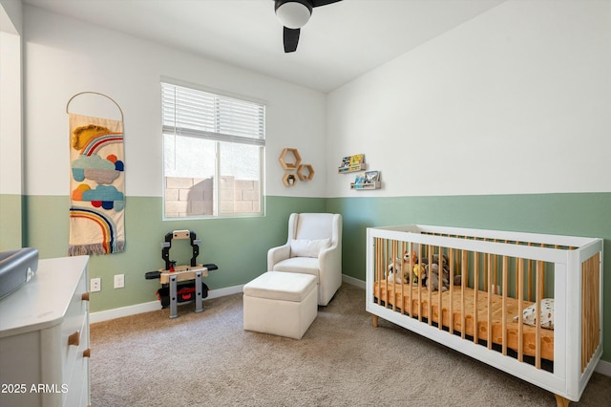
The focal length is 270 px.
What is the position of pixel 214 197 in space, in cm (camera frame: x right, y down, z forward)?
(-103, -7, 305)

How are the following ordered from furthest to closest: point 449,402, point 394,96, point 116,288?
point 394,96
point 116,288
point 449,402

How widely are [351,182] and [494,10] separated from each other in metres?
2.04

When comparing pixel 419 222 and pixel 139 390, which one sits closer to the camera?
pixel 139 390

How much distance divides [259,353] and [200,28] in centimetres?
272

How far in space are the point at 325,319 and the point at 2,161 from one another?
2.81m

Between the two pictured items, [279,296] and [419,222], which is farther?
[419,222]

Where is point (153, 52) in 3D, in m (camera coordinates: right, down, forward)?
(-1.48, -1.47, 2.63)

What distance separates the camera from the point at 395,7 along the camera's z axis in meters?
2.12

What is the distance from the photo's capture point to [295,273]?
8.32 ft

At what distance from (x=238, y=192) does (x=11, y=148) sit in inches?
73.3

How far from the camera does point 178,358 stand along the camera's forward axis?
1835 millimetres

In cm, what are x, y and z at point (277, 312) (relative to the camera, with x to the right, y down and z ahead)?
(-22, 85, 211)

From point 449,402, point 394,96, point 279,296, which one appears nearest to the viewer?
point 449,402

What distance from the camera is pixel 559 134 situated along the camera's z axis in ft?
6.09

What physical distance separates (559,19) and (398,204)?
181 centimetres

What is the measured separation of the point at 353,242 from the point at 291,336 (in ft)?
5.50

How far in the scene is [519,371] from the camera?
1455 mm

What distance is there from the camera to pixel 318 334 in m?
2.15

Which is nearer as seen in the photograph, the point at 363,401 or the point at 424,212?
the point at 363,401

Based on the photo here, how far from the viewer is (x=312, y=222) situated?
3264 mm

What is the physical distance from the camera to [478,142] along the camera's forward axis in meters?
2.28

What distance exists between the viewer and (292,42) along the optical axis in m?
2.05
